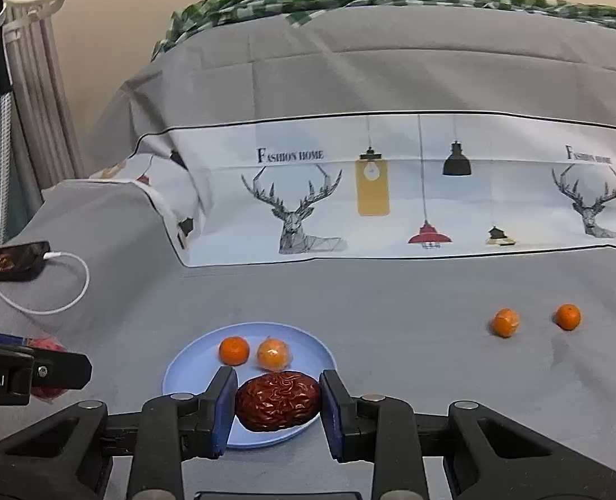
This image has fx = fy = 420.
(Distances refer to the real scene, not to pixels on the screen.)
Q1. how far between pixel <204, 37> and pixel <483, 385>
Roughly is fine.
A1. 82 centimetres

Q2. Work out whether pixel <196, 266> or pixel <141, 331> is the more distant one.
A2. pixel <196, 266>

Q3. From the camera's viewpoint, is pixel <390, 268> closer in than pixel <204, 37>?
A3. yep

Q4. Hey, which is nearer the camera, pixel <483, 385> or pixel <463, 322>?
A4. pixel <483, 385>

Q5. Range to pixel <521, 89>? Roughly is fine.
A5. 70 centimetres

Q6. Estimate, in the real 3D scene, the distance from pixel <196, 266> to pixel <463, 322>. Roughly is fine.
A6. 46 centimetres

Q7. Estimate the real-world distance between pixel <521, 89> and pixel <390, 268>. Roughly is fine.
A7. 45 centimetres

